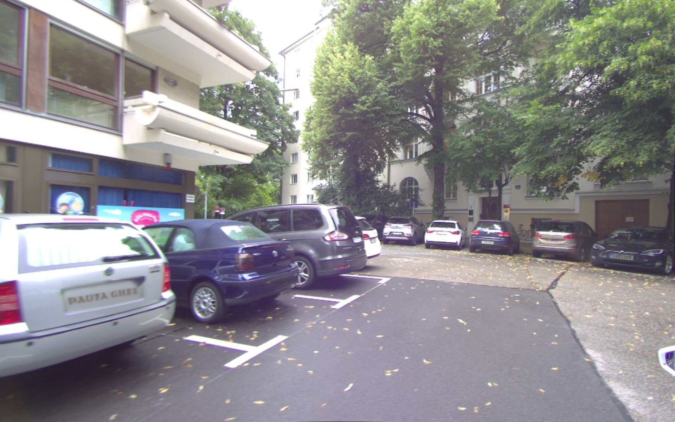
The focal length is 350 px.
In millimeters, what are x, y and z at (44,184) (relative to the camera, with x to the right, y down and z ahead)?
(-6500, -607, 7615)

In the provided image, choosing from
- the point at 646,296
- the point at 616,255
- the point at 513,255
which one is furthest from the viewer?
the point at 513,255

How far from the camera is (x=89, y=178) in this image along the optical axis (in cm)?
851

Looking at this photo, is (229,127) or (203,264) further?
(229,127)

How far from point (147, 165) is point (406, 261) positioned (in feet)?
28.3

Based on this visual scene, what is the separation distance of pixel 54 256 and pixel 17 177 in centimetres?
558

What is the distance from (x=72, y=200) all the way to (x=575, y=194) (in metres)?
24.6

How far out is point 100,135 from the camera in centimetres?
859

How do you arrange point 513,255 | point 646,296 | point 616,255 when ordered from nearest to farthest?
point 646,296, point 616,255, point 513,255

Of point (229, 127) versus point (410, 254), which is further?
point (410, 254)

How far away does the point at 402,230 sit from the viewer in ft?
60.9

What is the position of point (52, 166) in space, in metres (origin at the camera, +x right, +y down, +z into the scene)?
(-6.42, -1.01, 7.72)

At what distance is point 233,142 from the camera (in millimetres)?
10723

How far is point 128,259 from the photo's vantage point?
315cm

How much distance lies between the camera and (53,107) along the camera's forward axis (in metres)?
7.93

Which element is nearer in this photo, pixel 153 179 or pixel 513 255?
pixel 153 179

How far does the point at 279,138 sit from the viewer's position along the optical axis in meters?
44.2

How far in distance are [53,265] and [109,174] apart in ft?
22.0

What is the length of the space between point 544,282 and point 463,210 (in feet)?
67.0

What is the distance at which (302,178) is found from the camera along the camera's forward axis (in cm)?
4505

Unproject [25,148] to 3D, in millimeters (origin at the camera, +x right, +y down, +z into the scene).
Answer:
(-6619, -1310, 7279)

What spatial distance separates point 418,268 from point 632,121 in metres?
7.79

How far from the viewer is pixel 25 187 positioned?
7.29 meters
